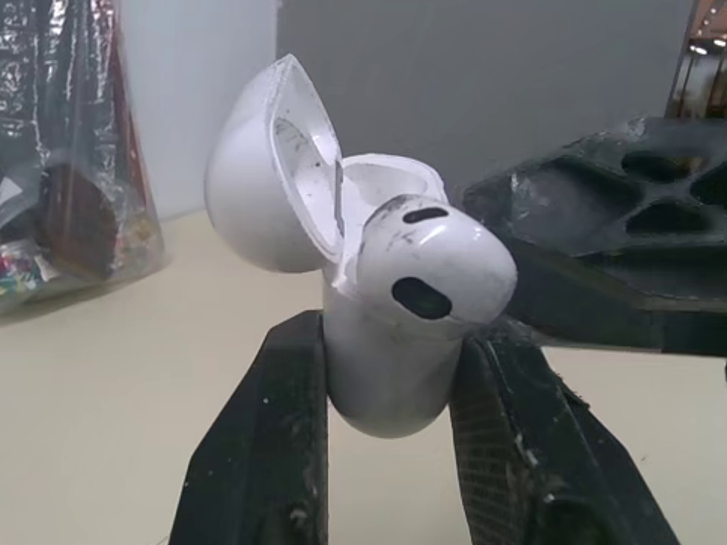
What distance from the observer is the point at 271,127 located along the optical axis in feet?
0.234

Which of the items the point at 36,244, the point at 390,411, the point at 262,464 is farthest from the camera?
the point at 36,244

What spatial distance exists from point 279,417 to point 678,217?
0.196 feet

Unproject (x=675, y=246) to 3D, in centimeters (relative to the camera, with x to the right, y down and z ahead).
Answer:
(4.2, -0.4, 8.2)

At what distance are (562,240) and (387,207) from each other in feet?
0.088

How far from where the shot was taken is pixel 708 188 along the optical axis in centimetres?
8.4

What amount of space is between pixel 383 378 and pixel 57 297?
523mm

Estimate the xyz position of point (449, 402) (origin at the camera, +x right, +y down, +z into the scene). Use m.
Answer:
(0.013, 0.019, 0.088)

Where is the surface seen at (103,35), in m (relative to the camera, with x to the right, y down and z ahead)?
(-0.239, -0.217, 0.536)

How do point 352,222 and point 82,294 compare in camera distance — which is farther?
point 82,294

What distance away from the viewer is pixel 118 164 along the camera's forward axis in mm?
557

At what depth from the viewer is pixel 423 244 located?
0.212ft

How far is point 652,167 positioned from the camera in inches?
3.39

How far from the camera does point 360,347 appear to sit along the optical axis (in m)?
0.078

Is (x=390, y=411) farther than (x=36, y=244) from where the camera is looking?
No

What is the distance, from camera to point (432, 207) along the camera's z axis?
2.67 inches

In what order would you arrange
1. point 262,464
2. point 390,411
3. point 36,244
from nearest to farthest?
point 262,464 < point 390,411 < point 36,244

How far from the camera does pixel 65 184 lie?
51.9 cm

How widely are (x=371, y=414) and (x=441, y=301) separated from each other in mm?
27

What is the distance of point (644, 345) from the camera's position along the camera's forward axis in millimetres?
87

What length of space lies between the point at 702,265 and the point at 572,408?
30 mm

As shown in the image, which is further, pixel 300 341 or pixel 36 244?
pixel 36 244

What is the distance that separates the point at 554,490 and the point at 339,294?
3.3 centimetres
